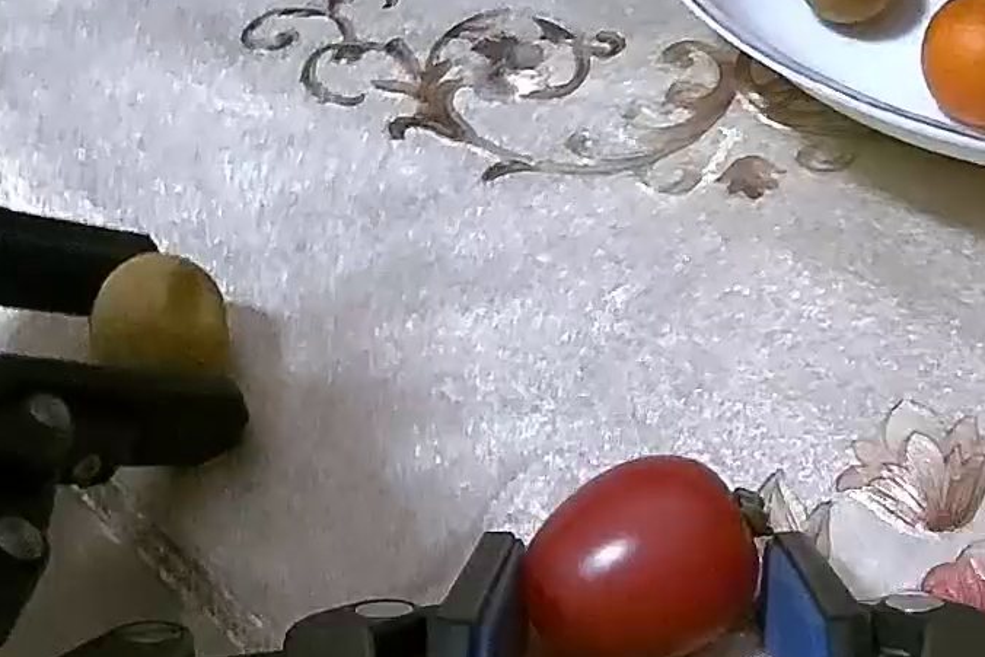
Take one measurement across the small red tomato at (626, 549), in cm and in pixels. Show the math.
Real size ≈ 2.5 cm
Endpoints: (592, 480), (680, 656)
Apparent size = √((680 - 592)² + (656 - 480)²) = 197 px
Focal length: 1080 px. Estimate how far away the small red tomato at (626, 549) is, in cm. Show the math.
Depth = focal length · real size / apparent size = 1080 · 2.5 / 197 = 13.7 cm
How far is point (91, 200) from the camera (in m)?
0.217
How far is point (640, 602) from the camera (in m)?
0.128
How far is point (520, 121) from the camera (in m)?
0.230
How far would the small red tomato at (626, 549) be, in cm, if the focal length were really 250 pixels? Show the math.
Depth = focal length · real size / apparent size = 250 · 2.5 / 197 = 3.2 cm
